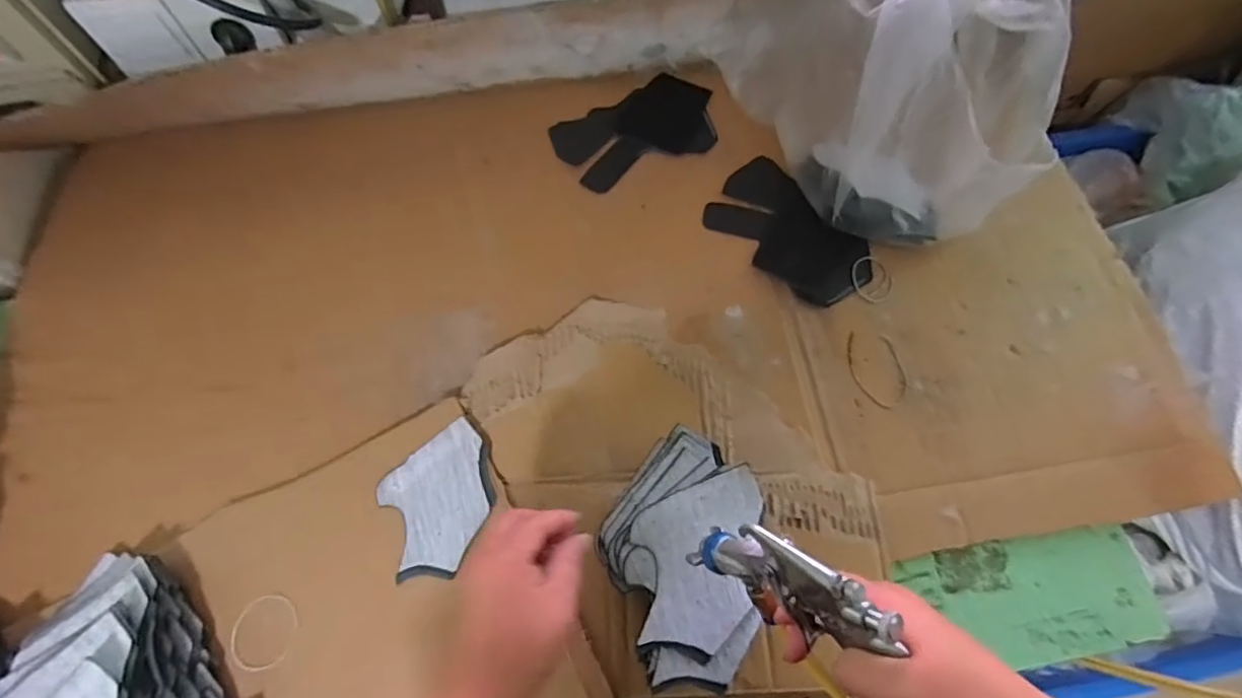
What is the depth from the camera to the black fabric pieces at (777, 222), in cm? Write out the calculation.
Edge pixels: (729, 175), (866, 285)
Real size parallel to the image plane ~ 19.3 cm
Size in pixels = sqrt((866 - 729)**2 + (285 - 175)**2) = 176 px
Focal length ~ 600 px
Depth = focal length * real size / size in pixels = 600 * 19.3 / 176 = 65.8 cm
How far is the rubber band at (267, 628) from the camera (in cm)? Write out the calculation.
Edge pixels: (263, 595), (263, 671)
Real size parallel to the image plane ~ 6.6 cm
Size in pixels = 671 - 595 = 76 px
Depth = focal length * real size / size in pixels = 600 * 6.6 / 76 = 52.1 cm
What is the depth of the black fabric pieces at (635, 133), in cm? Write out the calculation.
Edge pixels: (555, 155), (712, 94)
Real size parallel to the image plane ~ 20.6 cm
Size in pixels = sqrt((712 - 555)**2 + (155 - 94)**2) = 168 px
Depth = focal length * real size / size in pixels = 600 * 20.6 / 168 = 73.6 cm
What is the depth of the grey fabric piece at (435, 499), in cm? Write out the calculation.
Edge pixels: (453, 420), (452, 577)
Real size parallel to the image plane ~ 14.3 cm
Size in pixels = sqrt((453 - 452)**2 + (577 - 420)**2) = 157 px
Depth = focal length * real size / size in pixels = 600 * 14.3 / 157 = 54.6 cm
